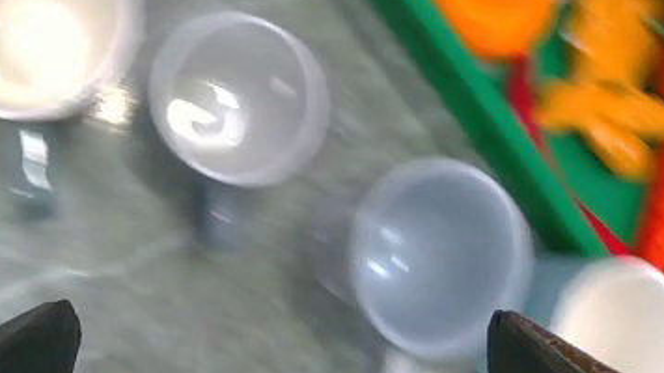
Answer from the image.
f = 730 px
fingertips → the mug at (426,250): 8.9 inches.
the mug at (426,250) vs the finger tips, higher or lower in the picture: Higher.
